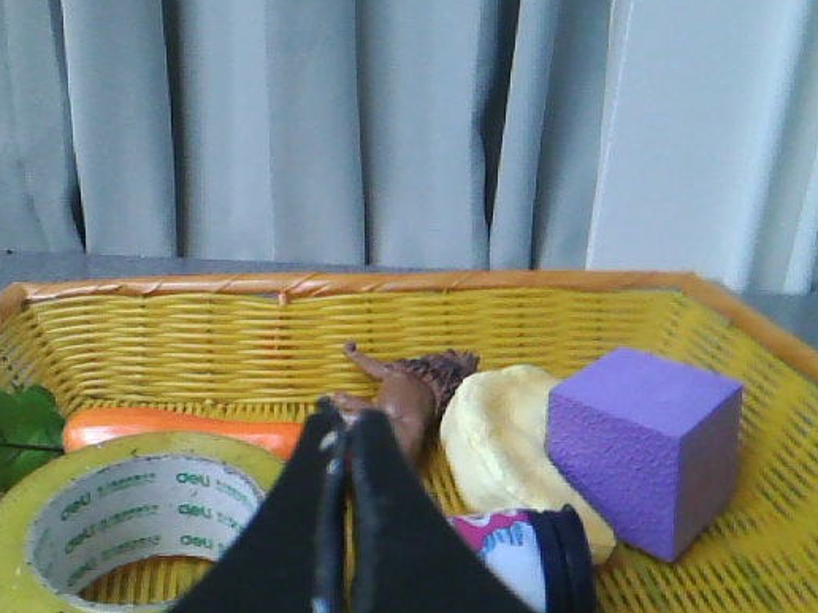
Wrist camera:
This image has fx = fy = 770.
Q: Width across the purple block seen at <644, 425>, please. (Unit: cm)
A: 8.4 centimetres
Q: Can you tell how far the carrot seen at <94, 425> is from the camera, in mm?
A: 347 millimetres
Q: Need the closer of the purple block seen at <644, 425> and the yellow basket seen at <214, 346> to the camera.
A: The purple block
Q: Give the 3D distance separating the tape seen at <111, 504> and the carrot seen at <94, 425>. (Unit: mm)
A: 49 millimetres
